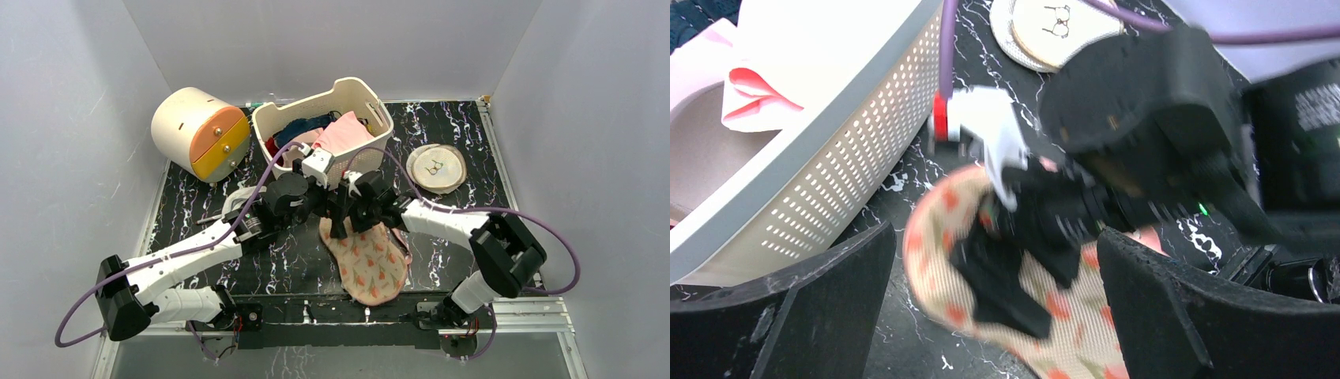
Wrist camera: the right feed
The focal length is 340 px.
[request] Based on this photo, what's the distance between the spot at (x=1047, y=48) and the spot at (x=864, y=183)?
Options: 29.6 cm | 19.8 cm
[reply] 29.6 cm
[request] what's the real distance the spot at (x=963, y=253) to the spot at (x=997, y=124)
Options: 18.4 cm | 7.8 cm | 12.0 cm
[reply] 7.8 cm
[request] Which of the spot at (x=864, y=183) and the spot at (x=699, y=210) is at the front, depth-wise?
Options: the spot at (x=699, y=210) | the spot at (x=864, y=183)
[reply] the spot at (x=699, y=210)
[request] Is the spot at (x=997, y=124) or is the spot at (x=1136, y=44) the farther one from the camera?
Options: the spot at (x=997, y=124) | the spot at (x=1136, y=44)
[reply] the spot at (x=997, y=124)
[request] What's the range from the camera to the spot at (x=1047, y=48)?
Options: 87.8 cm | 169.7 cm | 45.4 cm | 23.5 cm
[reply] 45.4 cm
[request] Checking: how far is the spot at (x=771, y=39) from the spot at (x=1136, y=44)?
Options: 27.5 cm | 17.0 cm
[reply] 27.5 cm
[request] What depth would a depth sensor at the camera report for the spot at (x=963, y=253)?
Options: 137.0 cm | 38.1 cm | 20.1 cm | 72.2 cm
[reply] 20.1 cm
